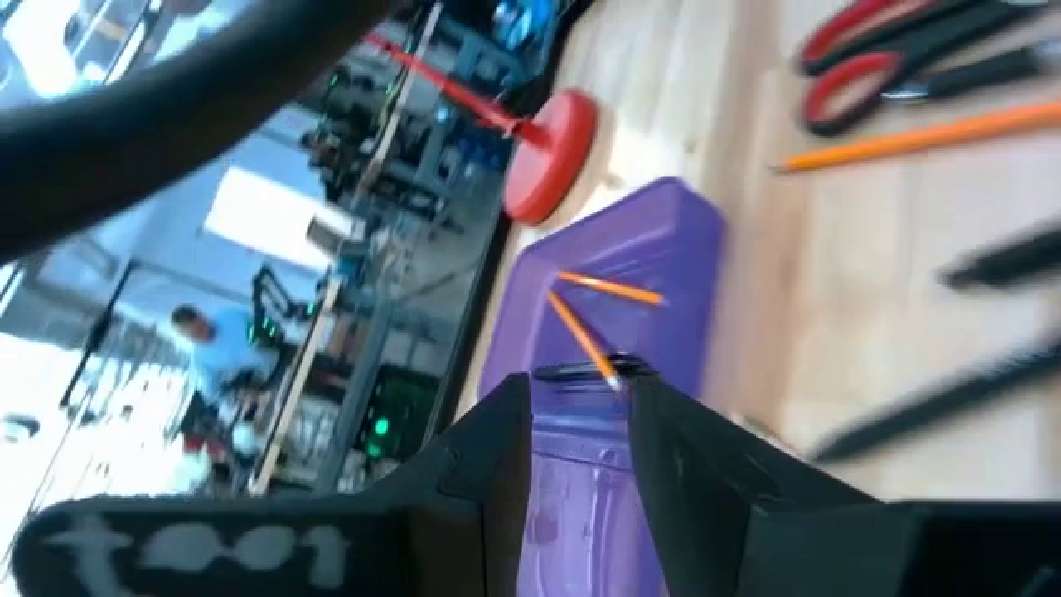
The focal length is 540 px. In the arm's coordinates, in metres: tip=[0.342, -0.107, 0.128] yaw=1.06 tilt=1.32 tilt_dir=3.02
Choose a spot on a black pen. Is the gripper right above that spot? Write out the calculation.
Black pen: pixel (982, 387)
Where the gripper would land: (949, 535)
Error right in the picture: about 0.032 m
Error up in the picture: about 0.034 m
Picture right, in the arm's axes = (cos(yaw), sin(yaw)) = (cos(1.06), sin(1.06)) = (0.489, 0.872)
Picture up, in the arm's axes = (-sin(yaw), cos(yaw)) = (-0.872, 0.489)
Move = error right * picture right + error up * picture up = 0.032 * (0.489, 0.872) + 0.034 * (-0.872, 0.489) = (-0.014, 0.045) m
Target = tip + move = (0.342, -0.107) + (-0.014, 0.045) = (0.328, -0.062) m
Distance to move = sqrt((-0.014)^2 + 0.045^2) = 0.047 m
Lined up (within 0.02 m)? 0.047 >= 0.02, so no
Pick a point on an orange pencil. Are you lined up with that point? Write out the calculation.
Orange pencil: pixel (1012, 121)
Where the gripper would land: (949, 535)
Error right in the picture: about 0.087 m
Error up in the picture: about 0.114 m
Picture right, in the arm's axes = (cos(yaw), sin(yaw)) = (cos(1.06), sin(1.06)) = (0.489, 0.872)
Picture up, in the arm's axes = (-sin(yaw), cos(yaw)) = (-0.872, 0.489)
Move = error right * picture right + error up * picture up = 0.087 * (0.489, 0.872) + 0.114 * (-0.872, 0.489) = (-0.057, 0.132) m
Target = tip + move = (0.342, -0.107) + (-0.057, 0.132) = (0.285, 0.025) m
Distance to move = sqrt((-0.057)^2 + 0.132^2) = 0.144 m
Lined up (within 0.02 m)? 0.144 >= 0.02, so no
